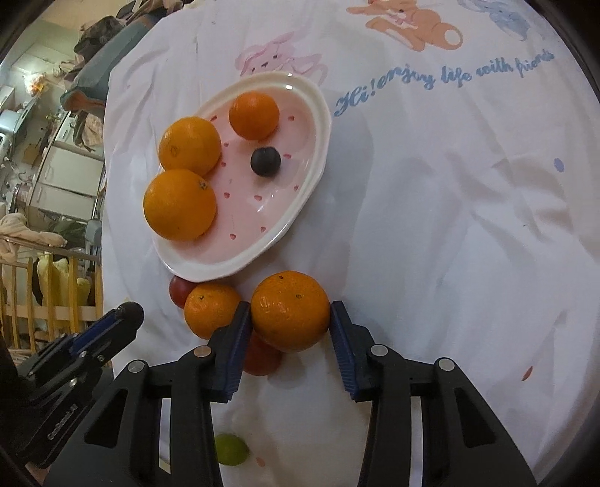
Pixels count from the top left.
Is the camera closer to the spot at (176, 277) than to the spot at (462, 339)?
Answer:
no
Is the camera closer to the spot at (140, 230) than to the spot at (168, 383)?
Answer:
no
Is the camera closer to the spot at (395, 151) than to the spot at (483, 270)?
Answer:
no
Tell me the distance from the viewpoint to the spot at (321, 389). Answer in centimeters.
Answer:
12.5 cm or so.
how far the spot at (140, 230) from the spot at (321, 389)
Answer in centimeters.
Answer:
The distance is about 24.5 cm.
